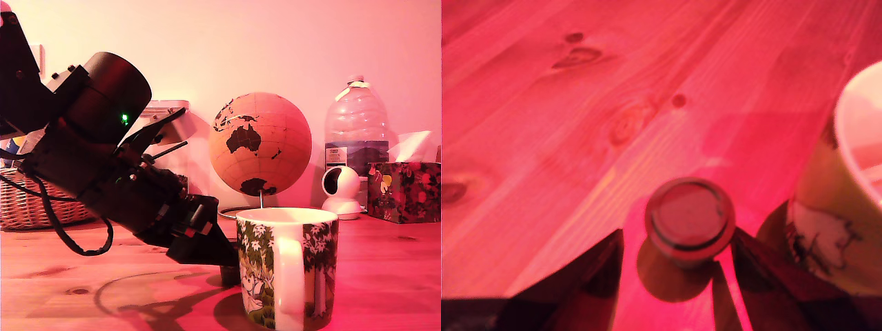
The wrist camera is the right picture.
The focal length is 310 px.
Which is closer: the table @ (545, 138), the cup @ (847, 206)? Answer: the cup
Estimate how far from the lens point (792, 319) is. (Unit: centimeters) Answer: 7.9 cm
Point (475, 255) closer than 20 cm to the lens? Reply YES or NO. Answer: YES
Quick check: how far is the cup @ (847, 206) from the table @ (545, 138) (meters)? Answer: 0.168 m
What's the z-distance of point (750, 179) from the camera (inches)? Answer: 7.1 in
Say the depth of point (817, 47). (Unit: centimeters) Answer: 24.3 cm
